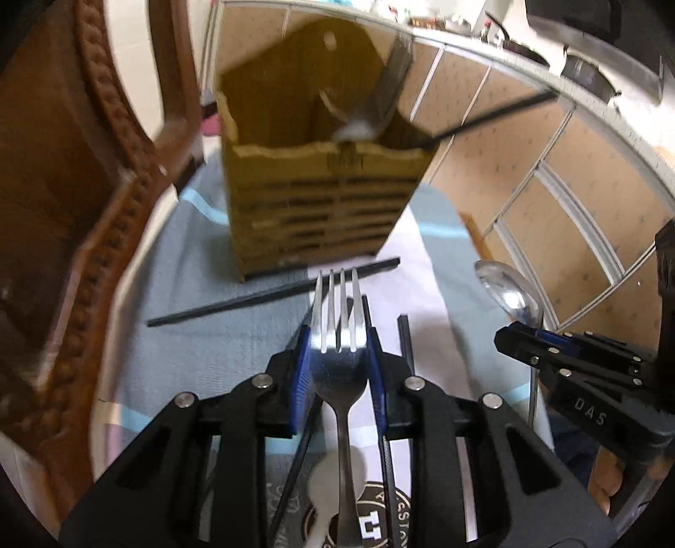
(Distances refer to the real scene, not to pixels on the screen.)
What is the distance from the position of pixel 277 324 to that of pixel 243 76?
182 millimetres

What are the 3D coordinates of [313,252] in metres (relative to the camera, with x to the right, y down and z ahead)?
(-0.021, -0.013, 0.214)

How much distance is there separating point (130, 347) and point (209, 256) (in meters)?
0.108

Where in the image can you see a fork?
(338, 337)

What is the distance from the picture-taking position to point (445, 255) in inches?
10.77

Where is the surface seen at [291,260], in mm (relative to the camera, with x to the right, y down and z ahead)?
(-40, -6, 214)

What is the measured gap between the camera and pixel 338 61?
0.139m

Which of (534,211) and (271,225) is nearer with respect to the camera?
(271,225)

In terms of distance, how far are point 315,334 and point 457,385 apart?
0.494 feet

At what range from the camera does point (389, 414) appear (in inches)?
2.68

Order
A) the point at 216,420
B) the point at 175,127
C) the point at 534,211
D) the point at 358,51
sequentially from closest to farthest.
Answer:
the point at 216,420 < the point at 358,51 < the point at 175,127 < the point at 534,211

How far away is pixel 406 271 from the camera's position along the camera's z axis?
0.250 m

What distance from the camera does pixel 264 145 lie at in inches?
6.86

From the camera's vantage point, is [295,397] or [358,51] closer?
[295,397]

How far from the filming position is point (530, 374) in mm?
199

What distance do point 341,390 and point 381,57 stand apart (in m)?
0.216

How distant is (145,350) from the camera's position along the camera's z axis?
0.145 metres

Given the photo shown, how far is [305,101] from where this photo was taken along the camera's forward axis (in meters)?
0.157
